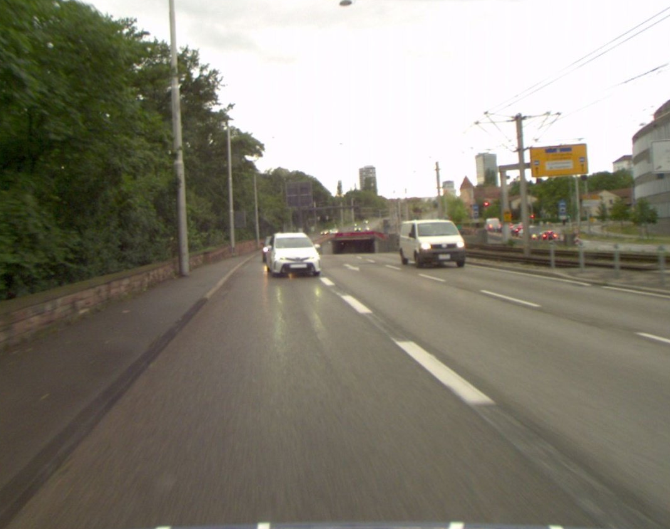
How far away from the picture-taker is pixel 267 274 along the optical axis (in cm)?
2295

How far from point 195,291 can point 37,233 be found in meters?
6.65

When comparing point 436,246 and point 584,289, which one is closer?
point 584,289

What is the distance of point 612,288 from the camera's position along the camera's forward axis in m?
15.5

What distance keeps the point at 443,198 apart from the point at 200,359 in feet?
160

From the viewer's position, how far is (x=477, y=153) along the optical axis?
106 feet

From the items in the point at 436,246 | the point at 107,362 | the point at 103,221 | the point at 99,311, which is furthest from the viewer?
the point at 436,246

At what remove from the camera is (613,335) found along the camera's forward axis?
9.59 m

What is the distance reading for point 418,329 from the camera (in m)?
9.99

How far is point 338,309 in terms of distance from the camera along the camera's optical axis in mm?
12722

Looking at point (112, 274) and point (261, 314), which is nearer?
point (261, 314)

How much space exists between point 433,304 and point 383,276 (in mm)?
8165

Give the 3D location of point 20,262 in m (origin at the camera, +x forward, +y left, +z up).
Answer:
(9.74, 5.77, 0.03)

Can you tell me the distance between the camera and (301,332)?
9.88m

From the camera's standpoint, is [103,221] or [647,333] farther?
[103,221]

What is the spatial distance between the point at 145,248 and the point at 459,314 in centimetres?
1088

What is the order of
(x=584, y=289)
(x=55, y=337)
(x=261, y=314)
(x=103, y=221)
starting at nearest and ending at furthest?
1. (x=55, y=337)
2. (x=261, y=314)
3. (x=103, y=221)
4. (x=584, y=289)

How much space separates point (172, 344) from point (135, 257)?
28.0ft

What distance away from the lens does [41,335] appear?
27.3ft

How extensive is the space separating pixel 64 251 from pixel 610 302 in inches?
473

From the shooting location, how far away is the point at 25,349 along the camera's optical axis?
784cm

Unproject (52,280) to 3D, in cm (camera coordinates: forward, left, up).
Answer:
(1090, 575, -33)

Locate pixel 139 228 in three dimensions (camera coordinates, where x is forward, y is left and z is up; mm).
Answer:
(17667, 6392, 1168)
